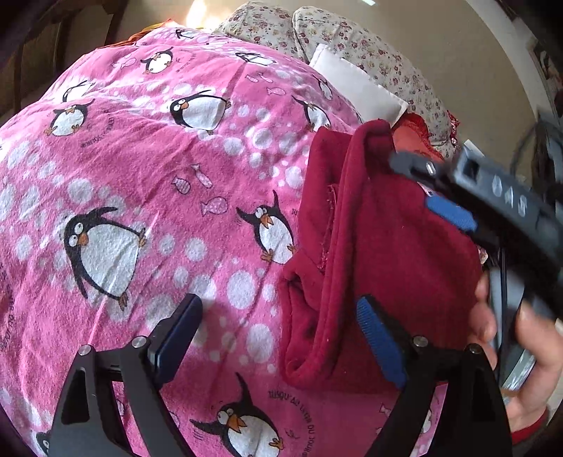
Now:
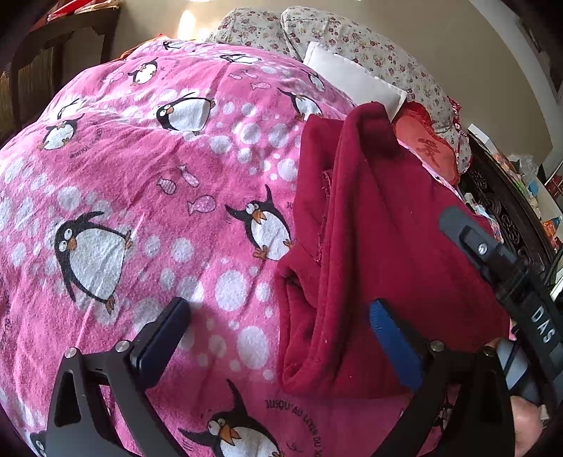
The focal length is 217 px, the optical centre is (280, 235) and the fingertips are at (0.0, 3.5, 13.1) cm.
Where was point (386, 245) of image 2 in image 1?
[381, 256]
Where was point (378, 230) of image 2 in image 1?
[375, 242]
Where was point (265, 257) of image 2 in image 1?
[271, 260]
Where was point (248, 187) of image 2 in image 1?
[257, 191]
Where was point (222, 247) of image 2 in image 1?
[233, 248]
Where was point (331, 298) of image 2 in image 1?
[333, 302]
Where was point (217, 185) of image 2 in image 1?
[229, 187]
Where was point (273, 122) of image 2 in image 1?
[285, 130]
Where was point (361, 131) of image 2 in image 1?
[366, 148]
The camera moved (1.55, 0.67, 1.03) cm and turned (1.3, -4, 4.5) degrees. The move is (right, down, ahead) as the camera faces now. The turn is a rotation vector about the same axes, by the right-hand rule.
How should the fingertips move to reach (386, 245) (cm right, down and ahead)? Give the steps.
Match in image 1: (381, 256)
Lens distortion: small
With the camera's turn undone = (381, 256) rotated by (-1.3, 4, -4.5) degrees = (402, 253)
Disparity in x = 402 - 386 = 16 px
Pixels from centre = 402 - 280 = 122 px
Depth = (focal length * move right - pixels from centre * move ahead) / disparity = (217 * 1.55 - 122 * 1.03) / 16 = (336.35 - 125.66) / 16 = 210.69 / 16 = 13.2 cm
Right of the camera: about 7.2 cm
Down from the camera: about 0.6 cm
From the fingertips = (right, down, depth) - fingertips = (7.2, 0.6, 13.2) - (0.0, 3.5, 13.1) = (7.2, -2.9, 0.1) cm
Is that point where the fingertips would close? no
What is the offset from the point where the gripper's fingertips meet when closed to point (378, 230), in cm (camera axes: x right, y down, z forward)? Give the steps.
Match in image 1: (375, 242)
Lens distortion: too large to triangulate
Estimated depth: about 12.4 cm
Right of the camera: about 6.1 cm
Down from the camera: about -0.3 cm
From the fingertips = (right, down, depth) - fingertips = (6.1, -0.3, 12.4) - (0.0, 3.5, 13.1) = (6.1, -3.8, -0.7) cm
Is that point where the fingertips would close? no
